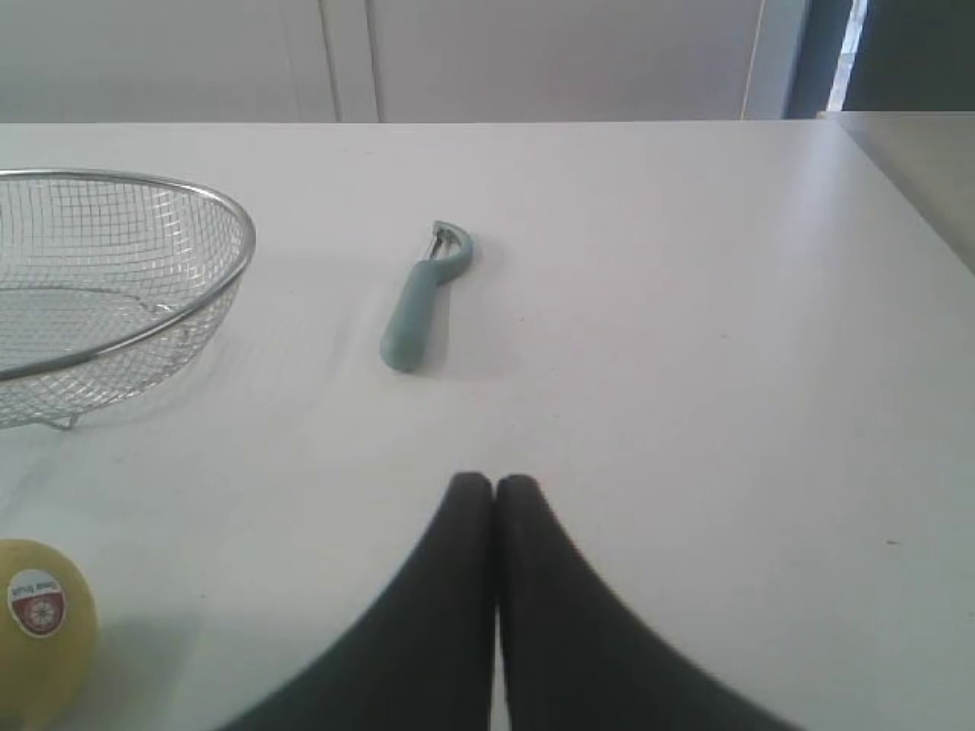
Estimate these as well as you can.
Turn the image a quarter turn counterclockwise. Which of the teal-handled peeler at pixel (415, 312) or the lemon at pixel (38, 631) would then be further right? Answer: The lemon.
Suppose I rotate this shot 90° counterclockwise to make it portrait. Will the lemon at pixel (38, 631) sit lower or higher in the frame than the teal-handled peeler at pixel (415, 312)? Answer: Lower.
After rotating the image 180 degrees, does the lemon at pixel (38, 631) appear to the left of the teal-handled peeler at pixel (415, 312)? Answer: No.
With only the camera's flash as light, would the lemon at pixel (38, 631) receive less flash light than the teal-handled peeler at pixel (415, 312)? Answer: No.
